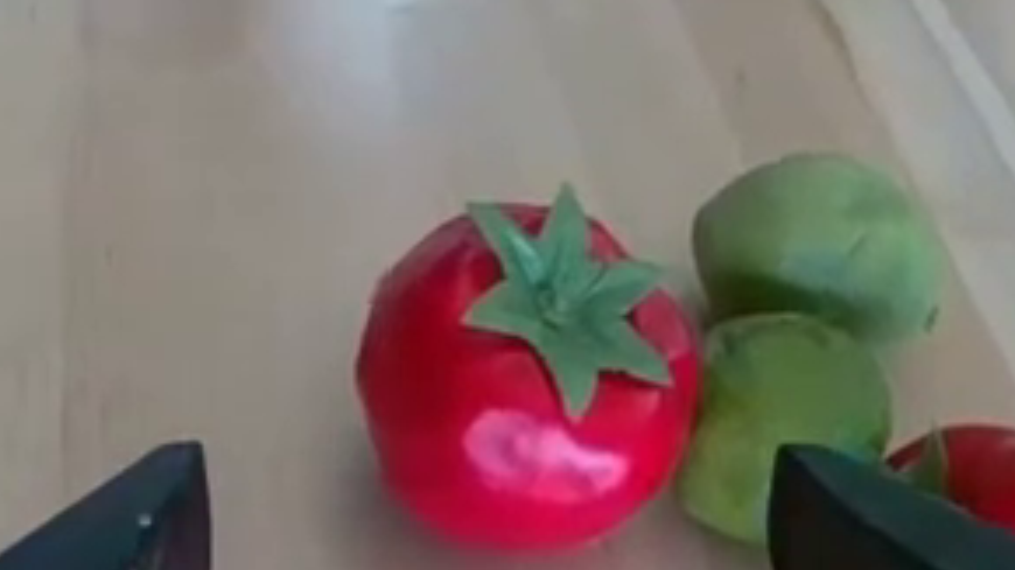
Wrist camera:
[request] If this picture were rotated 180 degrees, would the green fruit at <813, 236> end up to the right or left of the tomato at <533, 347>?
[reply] Left
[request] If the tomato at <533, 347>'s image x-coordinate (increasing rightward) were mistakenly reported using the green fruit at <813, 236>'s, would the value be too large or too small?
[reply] Too large
